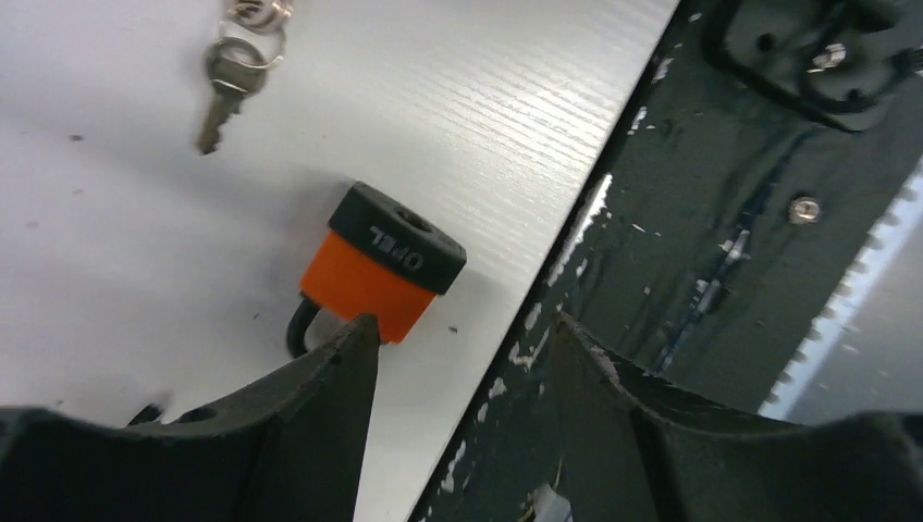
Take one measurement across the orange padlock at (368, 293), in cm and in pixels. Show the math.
Actual size ≈ 4.0 cm
Edge pixels: (315, 258), (414, 324)
Size in pixels = √((414 − 315)² + (324 − 258)²) = 119 px
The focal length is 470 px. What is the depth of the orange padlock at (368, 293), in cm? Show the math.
Depth = focal length × actual size ÷ size in pixels = 470 × 4.0 ÷ 119 = 15.8 cm
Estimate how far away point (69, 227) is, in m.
0.166
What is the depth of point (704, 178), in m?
0.179
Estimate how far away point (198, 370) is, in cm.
18.3
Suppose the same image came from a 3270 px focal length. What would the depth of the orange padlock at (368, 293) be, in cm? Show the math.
Depth = focal length × actual size ÷ size in pixels = 3270 × 4.0 ÷ 119 = 109.9 cm
